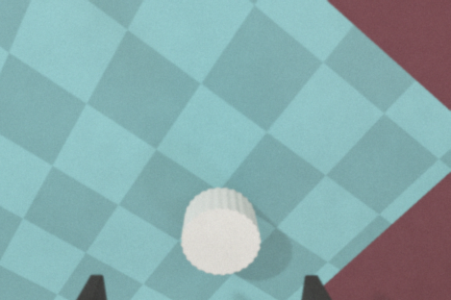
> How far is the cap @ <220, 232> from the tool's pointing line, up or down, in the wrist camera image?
Offset is 0.5 cm up.
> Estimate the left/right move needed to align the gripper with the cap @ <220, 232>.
0.8 cm to the right or so.
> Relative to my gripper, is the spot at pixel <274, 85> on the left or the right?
right
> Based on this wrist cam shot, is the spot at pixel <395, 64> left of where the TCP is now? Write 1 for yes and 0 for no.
0
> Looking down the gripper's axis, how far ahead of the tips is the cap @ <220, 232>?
Roughly 3.9 cm ahead of the tips.
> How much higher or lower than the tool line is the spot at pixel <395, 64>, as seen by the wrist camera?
About 8.3 cm up.
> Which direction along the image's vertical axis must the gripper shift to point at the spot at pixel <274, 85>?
The gripper should go up.
